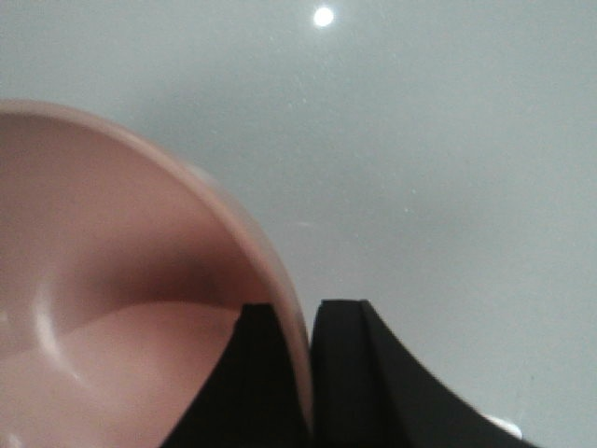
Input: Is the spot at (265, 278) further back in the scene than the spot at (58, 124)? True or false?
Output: True.
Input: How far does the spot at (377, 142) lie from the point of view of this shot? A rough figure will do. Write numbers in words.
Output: Twenty-five centimetres.
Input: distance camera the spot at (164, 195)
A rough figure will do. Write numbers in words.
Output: Fourteen centimetres.
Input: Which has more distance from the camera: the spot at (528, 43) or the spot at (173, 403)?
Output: The spot at (528, 43).
